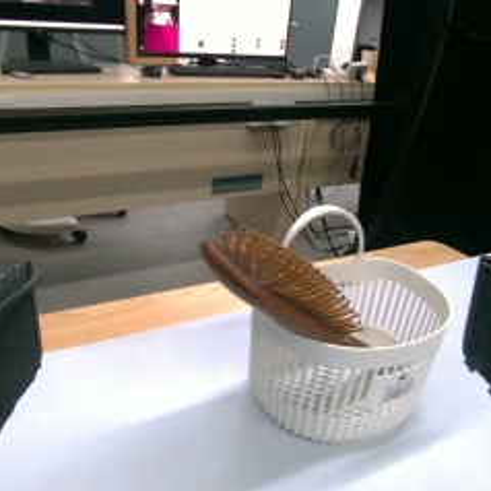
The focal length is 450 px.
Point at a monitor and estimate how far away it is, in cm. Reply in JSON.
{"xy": [203, 29], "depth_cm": 167.1}
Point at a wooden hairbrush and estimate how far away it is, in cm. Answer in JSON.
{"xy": [263, 273], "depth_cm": 27.6}
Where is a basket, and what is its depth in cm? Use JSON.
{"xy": [337, 393], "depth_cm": 31.6}
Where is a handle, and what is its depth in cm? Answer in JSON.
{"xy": [324, 211], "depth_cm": 36.6}
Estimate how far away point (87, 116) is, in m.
1.036
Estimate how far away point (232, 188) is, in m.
1.662
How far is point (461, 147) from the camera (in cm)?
146.5
